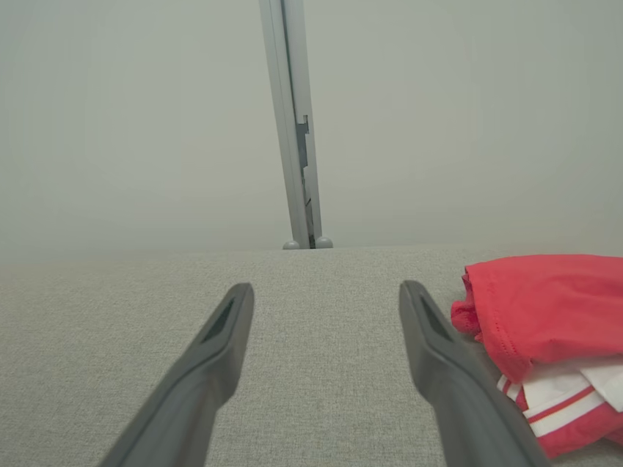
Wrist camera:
Query: does point column 535, row 216 sit further than 30cm away from the lens
Write 1 for yes and 0 for no.
Result: 1
Query: Find the distance between point column 253, row 185 and point column 601, row 342.
Result: Around 67.3cm.
Query: What's the distance to point column 119, row 106 from the camera position?
Result: Around 74.2cm.
Query: Does point column 180, row 251 or point column 601, row 342 sit farther from the camera?
Result: Point column 180, row 251.
Query: Range to point column 159, row 103?
Result: Around 73.4cm.
Query: Please report the distance between the lens and point column 253, row 185.
Result: Around 78.7cm.
Query: What's the depth of point column 183, row 194 in this frame?
Result: Around 80.5cm.
